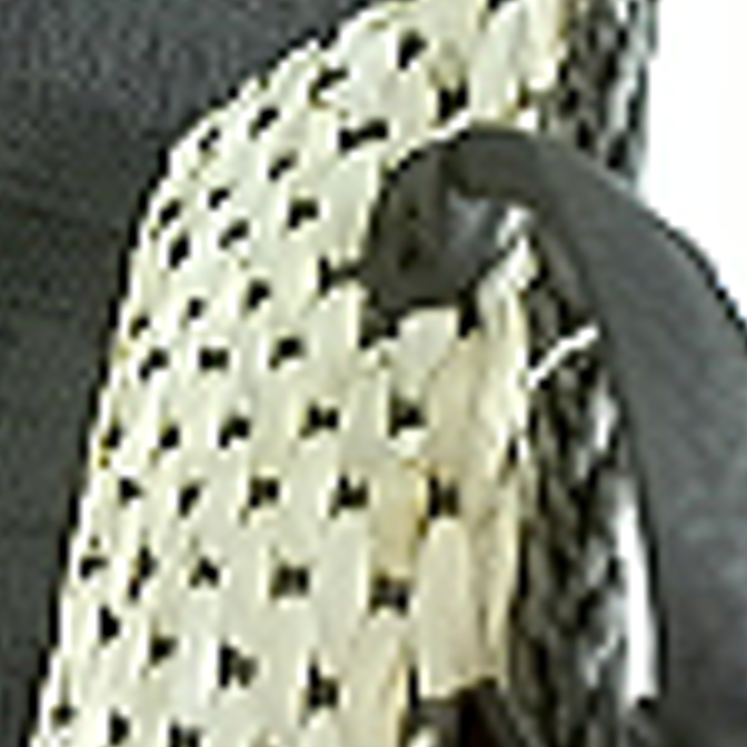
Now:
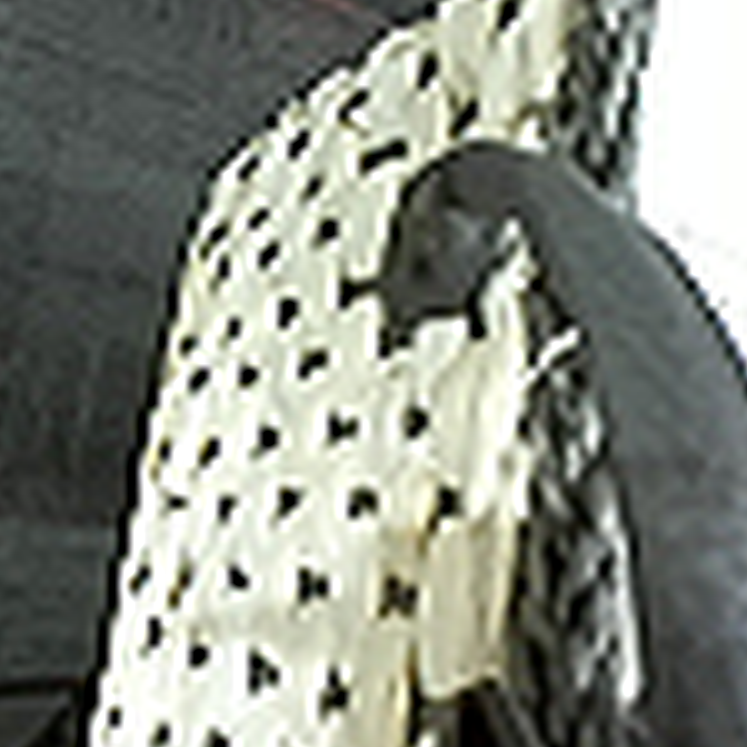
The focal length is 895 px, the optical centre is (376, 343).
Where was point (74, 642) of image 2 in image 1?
out of view
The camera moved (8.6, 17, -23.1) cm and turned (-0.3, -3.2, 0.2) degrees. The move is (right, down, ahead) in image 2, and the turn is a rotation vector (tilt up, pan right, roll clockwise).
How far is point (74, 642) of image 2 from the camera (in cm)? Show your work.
Match in image 1: out of view, so can't triangulate
Estimated depth ~ 73.3 cm
